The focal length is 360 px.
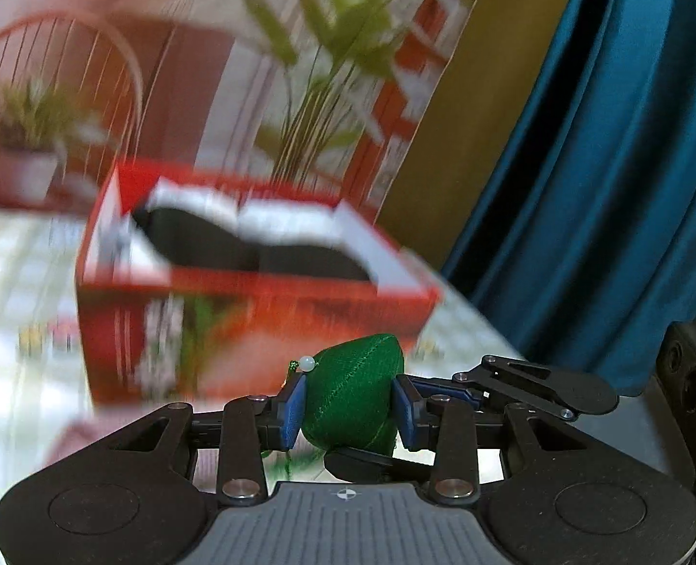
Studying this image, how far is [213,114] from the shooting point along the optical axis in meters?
0.513

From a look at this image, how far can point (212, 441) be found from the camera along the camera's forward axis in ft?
0.282

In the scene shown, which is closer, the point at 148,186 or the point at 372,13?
the point at 148,186

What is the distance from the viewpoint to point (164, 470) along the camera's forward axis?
0.058 meters

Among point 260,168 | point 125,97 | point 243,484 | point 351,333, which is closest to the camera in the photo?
point 243,484

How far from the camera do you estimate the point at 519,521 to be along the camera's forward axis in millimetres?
45

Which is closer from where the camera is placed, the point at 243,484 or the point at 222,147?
the point at 243,484

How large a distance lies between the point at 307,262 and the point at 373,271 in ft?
0.288

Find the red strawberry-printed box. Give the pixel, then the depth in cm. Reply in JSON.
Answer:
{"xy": [258, 309], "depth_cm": 23.4}

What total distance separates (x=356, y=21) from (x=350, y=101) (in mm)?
151

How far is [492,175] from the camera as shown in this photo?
0.794 meters

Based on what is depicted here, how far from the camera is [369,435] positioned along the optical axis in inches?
5.11

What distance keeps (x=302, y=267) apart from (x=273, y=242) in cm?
3.6

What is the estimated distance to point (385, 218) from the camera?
2.484ft

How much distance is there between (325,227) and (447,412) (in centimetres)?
30.2

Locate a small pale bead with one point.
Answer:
[308,364]

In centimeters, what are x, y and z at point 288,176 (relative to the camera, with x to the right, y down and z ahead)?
(-10.8, -19.2, 62.2)

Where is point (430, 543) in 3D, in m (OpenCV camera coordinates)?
(0.013, 0.041, 0.044)

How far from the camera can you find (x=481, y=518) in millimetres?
49
